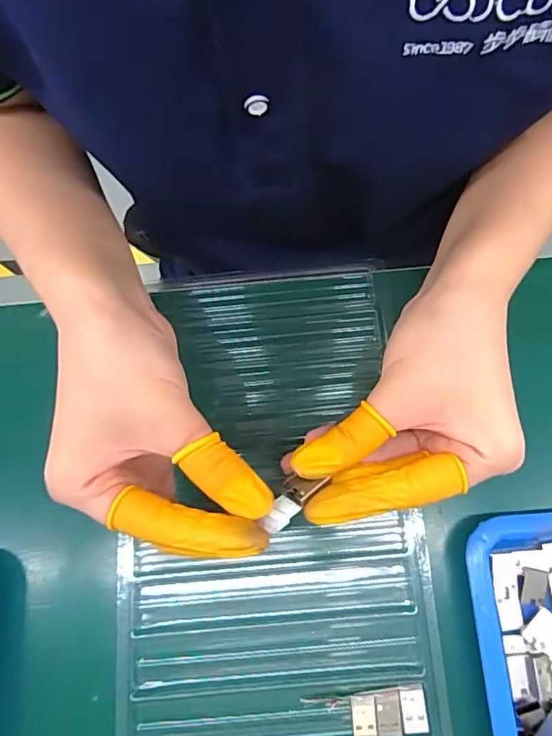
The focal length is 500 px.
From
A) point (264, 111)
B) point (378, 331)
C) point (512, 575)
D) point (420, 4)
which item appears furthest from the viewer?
point (378, 331)

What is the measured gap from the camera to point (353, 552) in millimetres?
271

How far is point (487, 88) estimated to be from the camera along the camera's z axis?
21.2cm

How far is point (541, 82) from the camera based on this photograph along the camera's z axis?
0.687 ft

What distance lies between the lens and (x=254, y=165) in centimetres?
25.0

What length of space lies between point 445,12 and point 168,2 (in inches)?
3.97

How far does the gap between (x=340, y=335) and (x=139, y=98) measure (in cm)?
16.7

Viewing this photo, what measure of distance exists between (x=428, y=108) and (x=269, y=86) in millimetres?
73

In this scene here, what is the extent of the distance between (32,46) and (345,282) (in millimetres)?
197

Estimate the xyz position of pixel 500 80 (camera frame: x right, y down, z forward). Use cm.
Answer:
(9.7, -12.3, 20.8)

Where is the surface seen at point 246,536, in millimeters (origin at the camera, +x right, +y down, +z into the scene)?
(-11, 64, 190)

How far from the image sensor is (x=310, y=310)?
12.82 inches

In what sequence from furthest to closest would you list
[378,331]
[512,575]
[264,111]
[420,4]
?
[378,331], [512,575], [264,111], [420,4]

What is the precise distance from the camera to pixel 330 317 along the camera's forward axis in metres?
0.319

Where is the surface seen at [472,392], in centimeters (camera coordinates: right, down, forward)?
(8.0, 1.0, 19.7)

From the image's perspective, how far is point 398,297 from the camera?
11.85 inches

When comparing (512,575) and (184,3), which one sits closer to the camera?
(184,3)

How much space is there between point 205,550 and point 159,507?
0.025 metres

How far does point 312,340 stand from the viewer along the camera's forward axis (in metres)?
0.325

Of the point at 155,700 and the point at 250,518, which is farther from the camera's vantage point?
the point at 155,700

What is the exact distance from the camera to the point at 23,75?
0.257m

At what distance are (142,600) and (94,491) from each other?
0.105 meters
